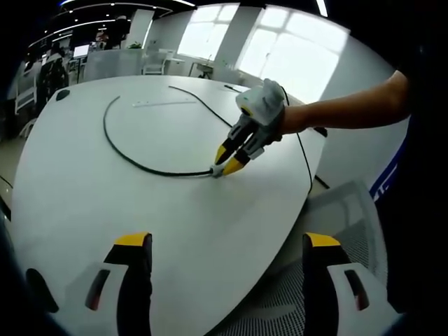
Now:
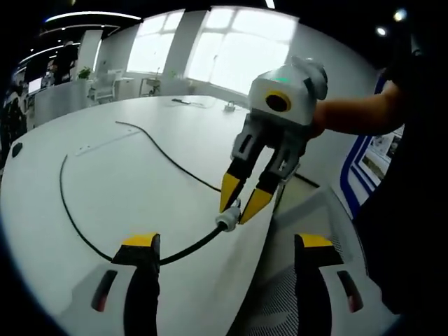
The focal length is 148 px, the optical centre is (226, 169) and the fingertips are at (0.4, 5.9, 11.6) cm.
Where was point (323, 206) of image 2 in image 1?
[352, 194]
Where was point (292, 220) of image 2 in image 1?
[322, 203]
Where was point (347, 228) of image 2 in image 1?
[372, 213]
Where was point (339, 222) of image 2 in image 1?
[366, 208]
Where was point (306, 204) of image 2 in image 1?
[336, 191]
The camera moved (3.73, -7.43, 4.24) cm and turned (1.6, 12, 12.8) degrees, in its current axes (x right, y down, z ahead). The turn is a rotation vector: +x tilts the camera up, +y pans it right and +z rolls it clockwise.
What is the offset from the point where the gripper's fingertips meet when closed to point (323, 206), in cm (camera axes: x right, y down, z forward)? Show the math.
Match in image 1: (352, 194)
Lens distortion: too large to triangulate
Estimated depth: about 26.4 cm
Right of the camera: about 20.8 cm
Down from the camera: about 8.0 cm
From the fingertips = (right, down, depth) - fingertips = (20.8, 8.0, 26.4) - (0.4, 5.9, 11.6) = (20.4, 2.1, 14.8) cm
Between the fingers? no
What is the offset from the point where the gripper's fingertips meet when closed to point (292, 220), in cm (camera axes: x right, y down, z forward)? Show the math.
Match in image 1: (322, 203)
Lens distortion: too large to triangulate
Estimated depth: about 31.6 cm
Right of the camera: about 15.7 cm
Down from the camera: about 12.1 cm
From the fingertips = (right, down, depth) - fingertips = (15.7, 12.1, 31.6) - (0.4, 5.9, 11.6) = (15.3, 6.2, 20.0) cm
Between the fingers? no
